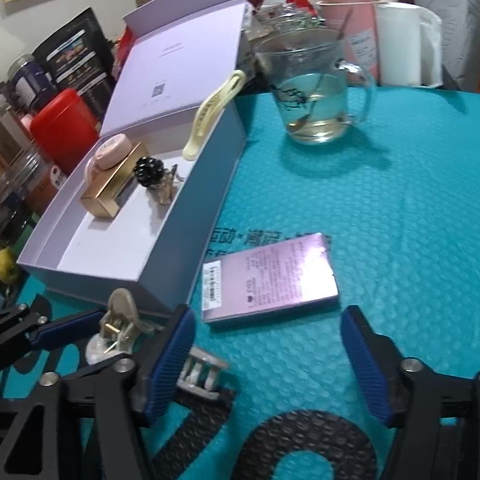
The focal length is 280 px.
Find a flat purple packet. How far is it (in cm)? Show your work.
Position in the image: (270, 279)
Opposite edges: (202, 295), (330, 265)
Span in pixels = √((330 - 202)² + (295 - 265)²) = 131 px
Real span ≈ 8.9 cm
Distance from the camera = focal length · real span / span in pixels = 280 · 8.9 / 131 = 19.0 cm
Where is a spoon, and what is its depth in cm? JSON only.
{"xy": [301, 124], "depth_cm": 26.1}
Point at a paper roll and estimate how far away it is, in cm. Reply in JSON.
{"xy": [405, 44], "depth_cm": 25.8}
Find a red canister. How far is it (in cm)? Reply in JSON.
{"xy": [62, 126], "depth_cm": 30.5}
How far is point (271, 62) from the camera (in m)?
0.212
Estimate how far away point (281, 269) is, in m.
0.180
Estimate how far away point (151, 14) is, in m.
0.333
